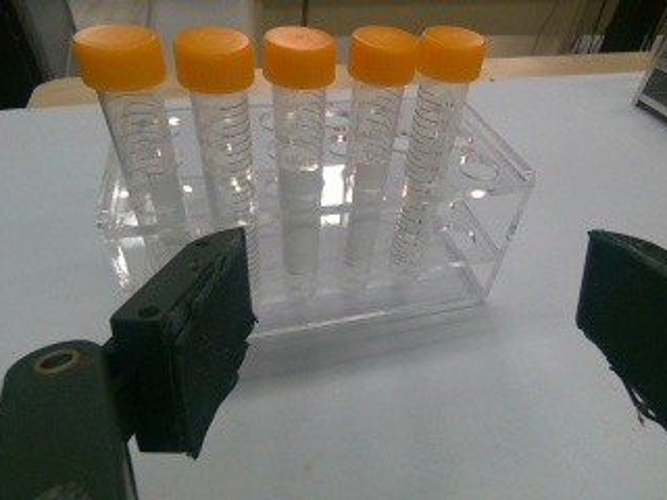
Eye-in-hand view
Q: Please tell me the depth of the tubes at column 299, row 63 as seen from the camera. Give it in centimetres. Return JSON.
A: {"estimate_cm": 12.6}
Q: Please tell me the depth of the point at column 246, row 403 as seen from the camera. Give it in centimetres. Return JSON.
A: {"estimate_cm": 17.6}
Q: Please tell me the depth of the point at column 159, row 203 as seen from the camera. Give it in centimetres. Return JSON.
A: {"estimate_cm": 14.8}
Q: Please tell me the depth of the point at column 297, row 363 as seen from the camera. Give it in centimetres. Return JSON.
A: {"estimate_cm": 19.0}
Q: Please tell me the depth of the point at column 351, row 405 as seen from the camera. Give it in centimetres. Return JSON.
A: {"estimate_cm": 17.7}
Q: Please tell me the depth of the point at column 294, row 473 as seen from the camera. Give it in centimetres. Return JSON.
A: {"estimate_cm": 15.7}
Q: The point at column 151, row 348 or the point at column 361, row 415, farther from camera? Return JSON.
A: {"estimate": "point at column 361, row 415"}
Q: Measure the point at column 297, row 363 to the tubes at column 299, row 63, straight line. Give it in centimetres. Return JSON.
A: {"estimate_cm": 11.8}
